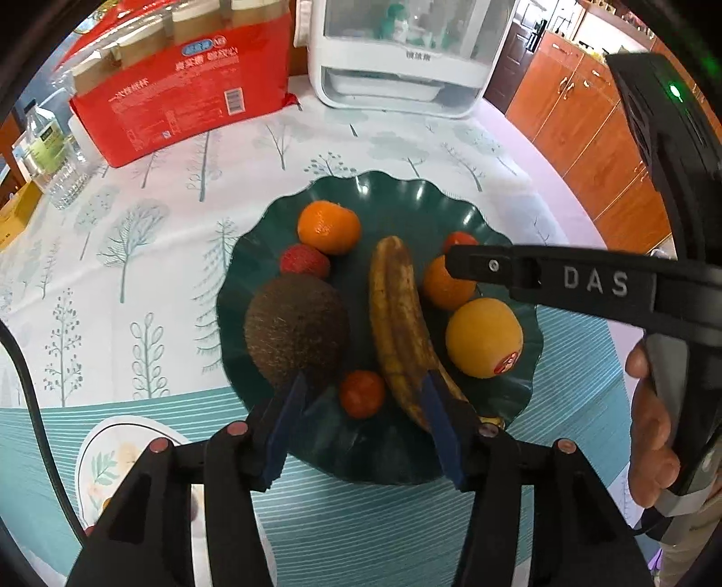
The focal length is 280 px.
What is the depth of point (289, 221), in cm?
20.5
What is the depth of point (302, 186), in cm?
24.9
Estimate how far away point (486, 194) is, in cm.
27.8
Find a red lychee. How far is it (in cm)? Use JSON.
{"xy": [305, 264], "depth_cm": 18.0}
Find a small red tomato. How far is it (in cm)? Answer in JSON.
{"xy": [362, 394], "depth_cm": 15.7}
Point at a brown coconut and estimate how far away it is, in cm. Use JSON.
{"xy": [296, 330], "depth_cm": 13.9}
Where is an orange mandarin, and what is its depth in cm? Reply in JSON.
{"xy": [445, 289], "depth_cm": 17.9}
